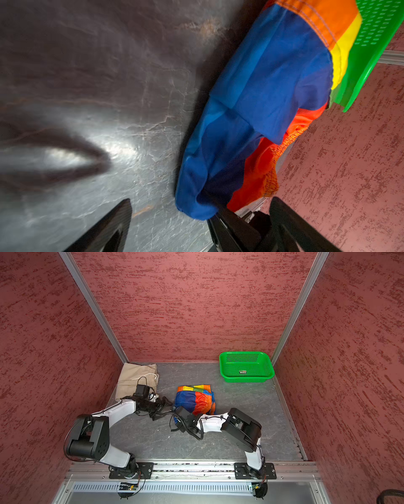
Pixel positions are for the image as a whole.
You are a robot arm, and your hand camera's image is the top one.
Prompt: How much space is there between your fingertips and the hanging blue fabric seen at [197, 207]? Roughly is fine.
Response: 5 centimeters

